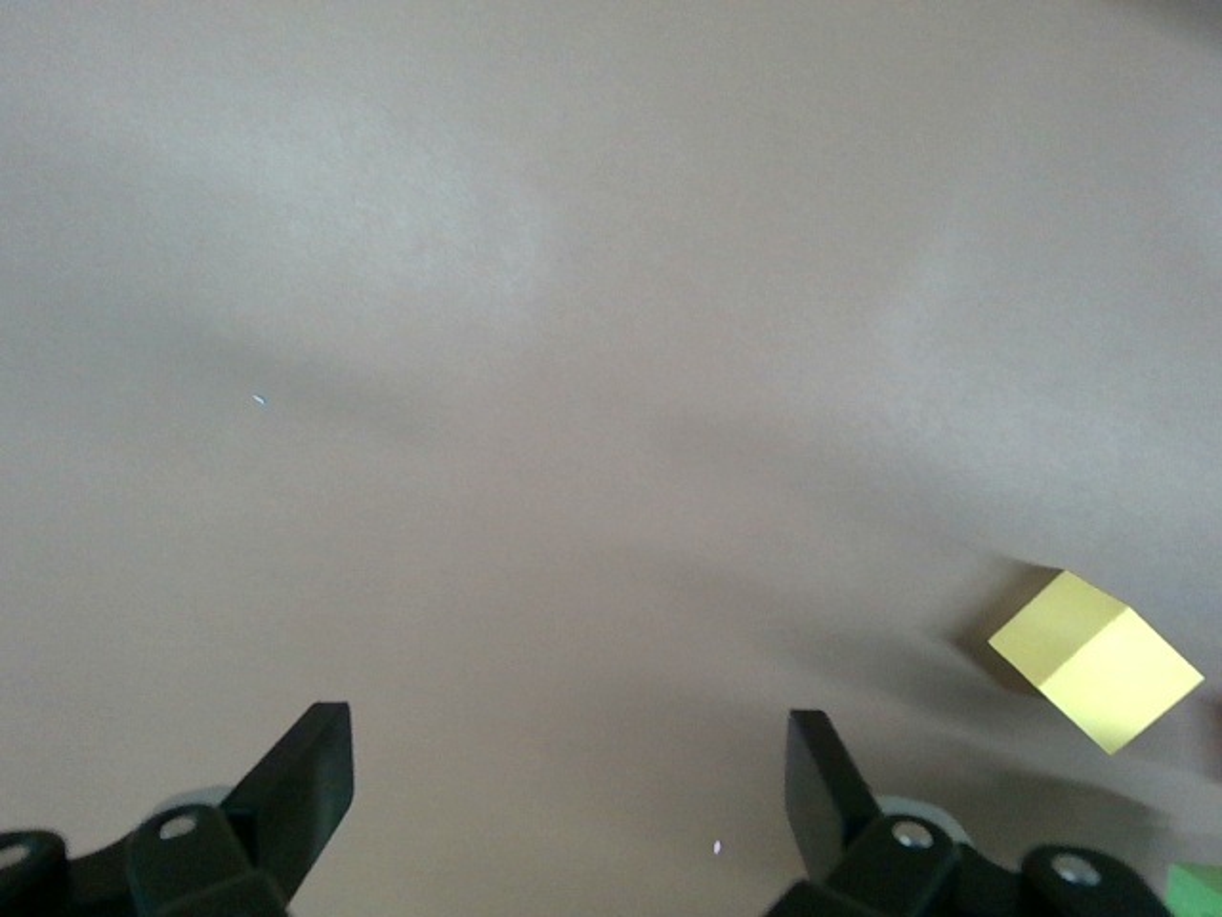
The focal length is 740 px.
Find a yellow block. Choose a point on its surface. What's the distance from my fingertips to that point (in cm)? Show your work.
Where the fingertips would meet: at (570, 746), depth ~ 16.4 cm
Yellow block: at (1079, 644), depth ~ 39.0 cm
Forward = object depth - fingertip depth = 39.0 - 16.4 = 22.6 cm
Right of the fingertips ~ 25.6 cm
Down from the fingertips ~ 3.2 cm
Distance = sqrt(forward**2 + right**2 + down**2) = sqrt(22.6**2 + 25.6**2 + 3.2**2) = 34.3 cm
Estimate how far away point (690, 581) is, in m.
0.449
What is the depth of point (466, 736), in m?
0.473
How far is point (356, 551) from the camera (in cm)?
45.1
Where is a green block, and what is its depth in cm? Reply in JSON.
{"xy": [1194, 887], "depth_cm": 46.2}
